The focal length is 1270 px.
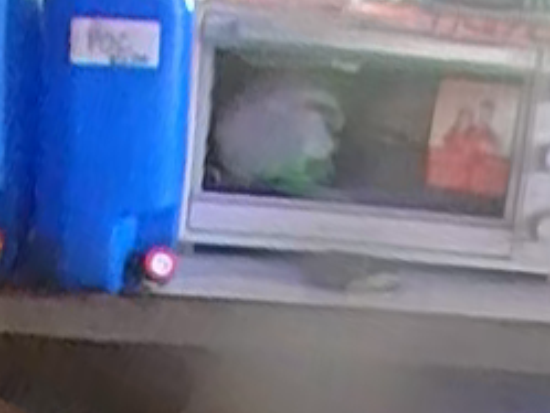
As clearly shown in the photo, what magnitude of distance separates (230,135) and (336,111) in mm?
244

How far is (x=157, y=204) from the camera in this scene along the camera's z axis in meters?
1.570

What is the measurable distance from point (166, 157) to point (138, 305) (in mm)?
183

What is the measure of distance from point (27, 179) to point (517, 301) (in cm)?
71.8

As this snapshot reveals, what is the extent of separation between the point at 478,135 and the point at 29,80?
60.5cm

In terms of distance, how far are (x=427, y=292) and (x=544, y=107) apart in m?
0.326

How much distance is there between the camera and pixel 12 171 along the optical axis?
1.575m

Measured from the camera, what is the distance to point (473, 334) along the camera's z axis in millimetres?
1835

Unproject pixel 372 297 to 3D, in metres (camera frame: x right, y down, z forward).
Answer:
(0.140, 0.130, 1.821)

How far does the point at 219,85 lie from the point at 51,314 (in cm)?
49.9

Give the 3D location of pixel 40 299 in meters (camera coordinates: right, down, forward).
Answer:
(-0.287, 0.114, 1.570)

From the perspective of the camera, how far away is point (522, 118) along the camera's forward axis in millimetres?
1685

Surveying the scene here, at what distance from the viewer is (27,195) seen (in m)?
1.574

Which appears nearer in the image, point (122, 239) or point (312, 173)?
point (122, 239)

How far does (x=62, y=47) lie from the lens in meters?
1.514

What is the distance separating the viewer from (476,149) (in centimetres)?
175.1

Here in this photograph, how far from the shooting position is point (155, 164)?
1.551 m

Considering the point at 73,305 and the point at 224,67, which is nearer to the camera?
the point at 73,305

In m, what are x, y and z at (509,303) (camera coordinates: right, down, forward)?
(0.341, 0.141, 1.840)

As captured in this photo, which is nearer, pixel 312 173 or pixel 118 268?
pixel 118 268

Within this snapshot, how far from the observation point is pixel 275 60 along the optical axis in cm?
168.0
